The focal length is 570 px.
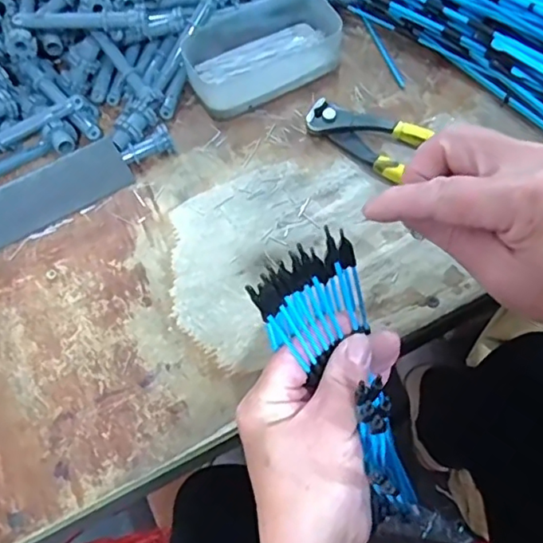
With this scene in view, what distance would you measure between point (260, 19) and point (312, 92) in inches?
3.05

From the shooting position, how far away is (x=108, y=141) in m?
0.410

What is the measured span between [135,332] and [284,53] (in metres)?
0.248

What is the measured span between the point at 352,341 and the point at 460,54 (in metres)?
0.269

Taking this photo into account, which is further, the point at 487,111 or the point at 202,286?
the point at 487,111

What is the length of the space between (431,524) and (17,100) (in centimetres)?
96.0

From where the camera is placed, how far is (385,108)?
0.437 meters

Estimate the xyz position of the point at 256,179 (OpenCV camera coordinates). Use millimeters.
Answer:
(-11, -66, 416)

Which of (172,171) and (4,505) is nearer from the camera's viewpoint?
(4,505)

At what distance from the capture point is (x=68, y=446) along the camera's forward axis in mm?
336

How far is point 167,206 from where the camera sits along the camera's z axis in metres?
0.406

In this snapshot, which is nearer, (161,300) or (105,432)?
(105,432)

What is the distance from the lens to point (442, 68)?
450 mm

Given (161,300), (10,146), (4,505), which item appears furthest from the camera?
(10,146)

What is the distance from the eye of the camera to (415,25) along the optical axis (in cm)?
44.9

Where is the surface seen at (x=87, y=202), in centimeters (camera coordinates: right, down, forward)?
(-13.3, -4.9, 41.3)

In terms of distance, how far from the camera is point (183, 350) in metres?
0.359

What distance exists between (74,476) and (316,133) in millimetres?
277

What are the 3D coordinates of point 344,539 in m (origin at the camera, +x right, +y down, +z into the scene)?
(0.033, 0.122, 0.265)

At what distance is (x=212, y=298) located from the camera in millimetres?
375

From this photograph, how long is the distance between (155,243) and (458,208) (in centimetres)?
22.1

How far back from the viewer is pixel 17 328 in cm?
37.3

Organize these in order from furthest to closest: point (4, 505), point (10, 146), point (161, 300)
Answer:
point (10, 146) → point (161, 300) → point (4, 505)
